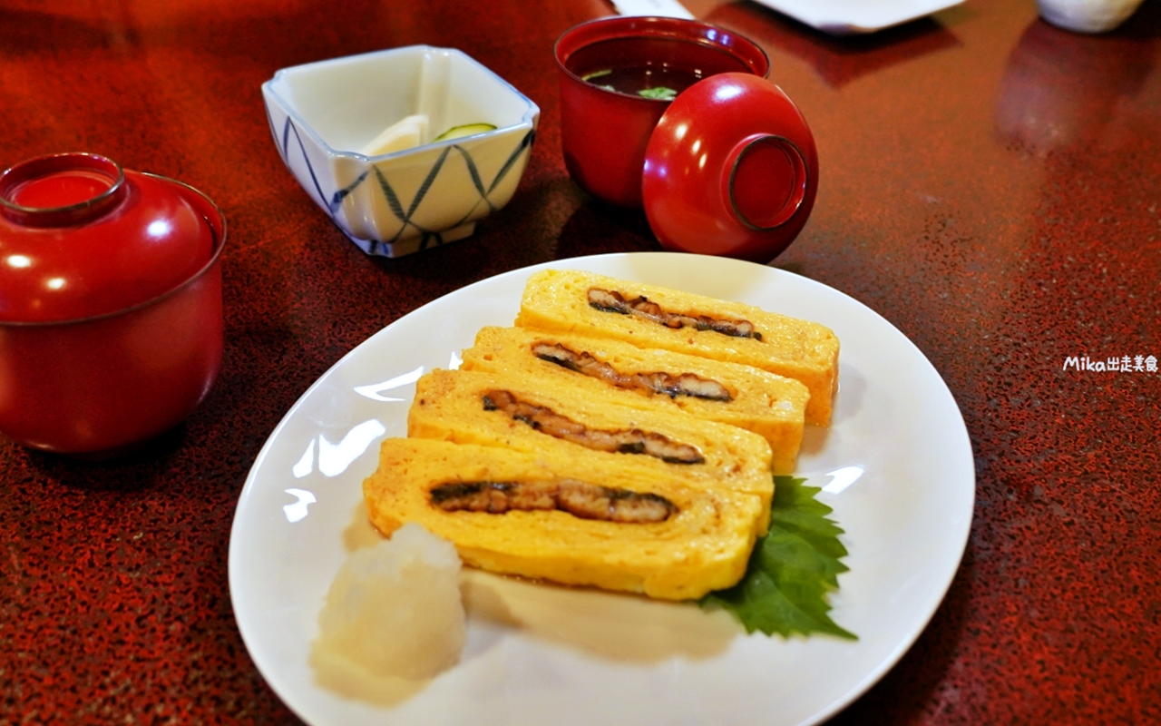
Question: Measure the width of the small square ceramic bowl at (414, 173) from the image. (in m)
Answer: roughly 0.083 m

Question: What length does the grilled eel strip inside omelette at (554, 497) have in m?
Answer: roughly 0.074 m

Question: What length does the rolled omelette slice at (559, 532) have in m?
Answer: roughly 0.113 m

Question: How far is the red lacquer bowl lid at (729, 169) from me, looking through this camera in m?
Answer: roughly 0.401 m

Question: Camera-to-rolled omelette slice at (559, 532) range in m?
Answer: roughly 0.323 m

